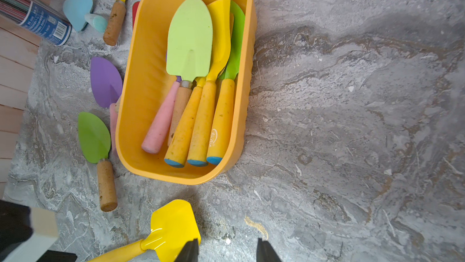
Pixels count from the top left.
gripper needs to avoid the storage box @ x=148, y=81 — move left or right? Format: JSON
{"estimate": "right"}
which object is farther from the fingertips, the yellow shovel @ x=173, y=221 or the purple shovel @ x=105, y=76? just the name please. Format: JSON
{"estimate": "purple shovel"}
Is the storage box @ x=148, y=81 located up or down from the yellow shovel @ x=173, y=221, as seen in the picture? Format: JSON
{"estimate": "up"}
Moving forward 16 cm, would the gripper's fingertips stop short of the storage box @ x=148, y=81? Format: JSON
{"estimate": true}
